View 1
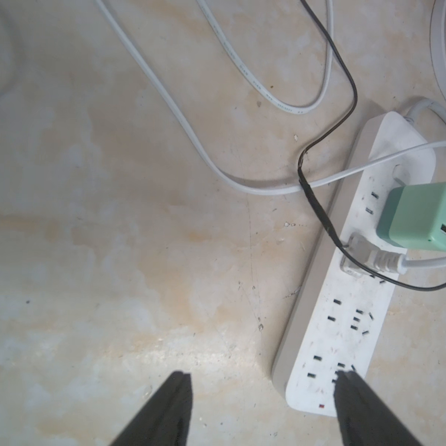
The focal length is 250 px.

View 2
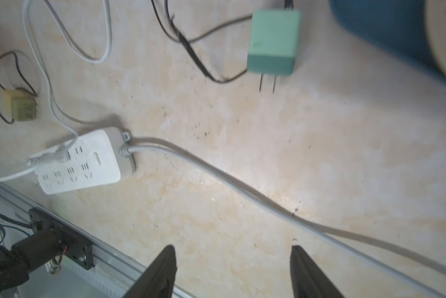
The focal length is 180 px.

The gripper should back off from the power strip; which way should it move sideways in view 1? Left.
